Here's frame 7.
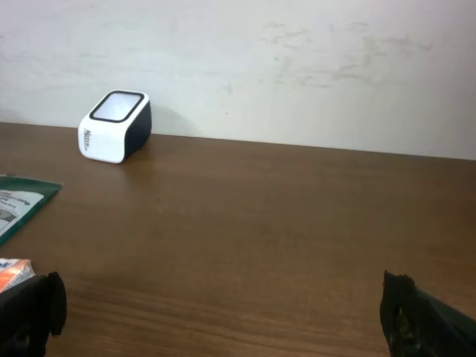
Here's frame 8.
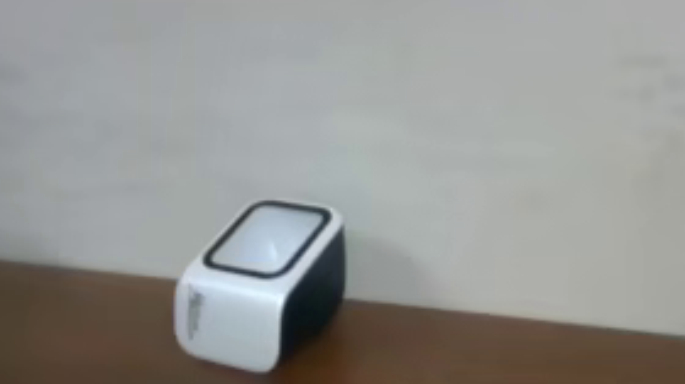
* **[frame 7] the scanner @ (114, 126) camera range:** 51.8 centimeters
